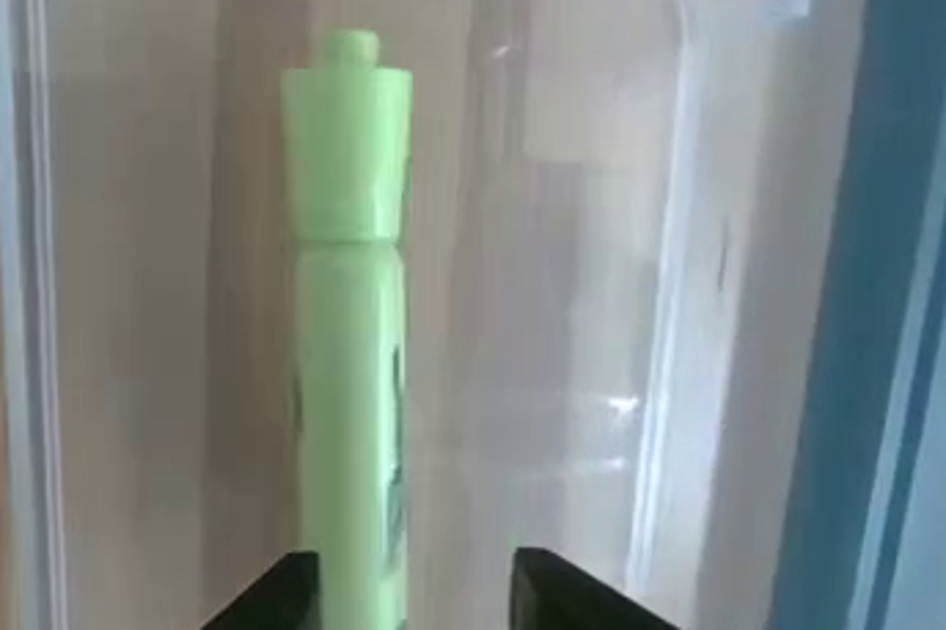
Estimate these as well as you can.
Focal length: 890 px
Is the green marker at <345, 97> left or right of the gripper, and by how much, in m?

0.011m to the left or so.

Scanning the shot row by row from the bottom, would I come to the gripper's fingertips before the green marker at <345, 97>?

Yes.

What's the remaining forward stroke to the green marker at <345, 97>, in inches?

Still 1.6in.

